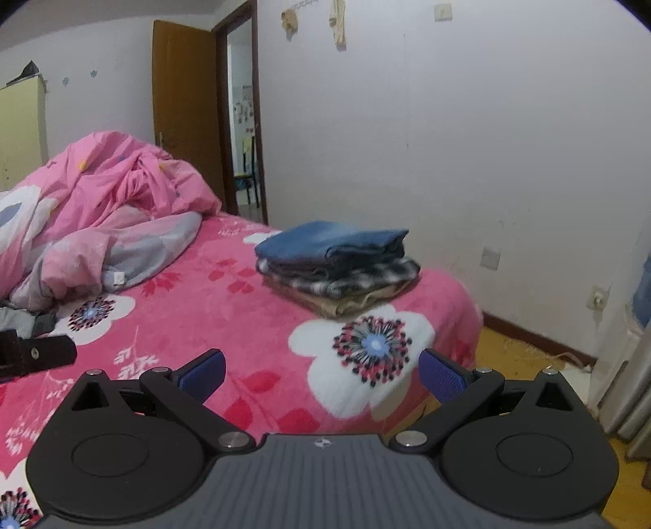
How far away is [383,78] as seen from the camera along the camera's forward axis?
1.24 metres

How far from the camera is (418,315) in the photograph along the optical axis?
520 mm

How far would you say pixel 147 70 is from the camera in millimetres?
1955

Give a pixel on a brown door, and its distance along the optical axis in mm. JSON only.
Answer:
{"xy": [183, 114], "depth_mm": 2176}

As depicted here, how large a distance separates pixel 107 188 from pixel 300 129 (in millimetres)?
1317

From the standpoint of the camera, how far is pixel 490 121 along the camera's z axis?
0.96 metres

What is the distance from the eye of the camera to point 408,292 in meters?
0.58

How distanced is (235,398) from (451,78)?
4.455ft

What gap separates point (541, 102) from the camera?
0.77 m

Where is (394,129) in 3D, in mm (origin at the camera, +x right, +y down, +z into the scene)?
(345, -717, 1313)

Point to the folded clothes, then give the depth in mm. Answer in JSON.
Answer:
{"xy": [336, 269], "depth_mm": 505}

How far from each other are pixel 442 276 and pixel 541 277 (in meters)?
0.73

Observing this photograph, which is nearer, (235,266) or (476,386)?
(476,386)

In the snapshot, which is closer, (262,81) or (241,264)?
(241,264)

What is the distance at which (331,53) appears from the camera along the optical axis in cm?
139.0

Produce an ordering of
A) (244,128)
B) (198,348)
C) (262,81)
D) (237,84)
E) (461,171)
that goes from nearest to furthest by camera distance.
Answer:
(198,348) < (461,171) < (262,81) < (237,84) < (244,128)

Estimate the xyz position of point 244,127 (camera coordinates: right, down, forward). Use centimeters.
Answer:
(-98.8, -190.2, 342.0)

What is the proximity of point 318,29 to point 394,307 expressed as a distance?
5.801ft

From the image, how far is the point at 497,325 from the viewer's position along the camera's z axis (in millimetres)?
1210
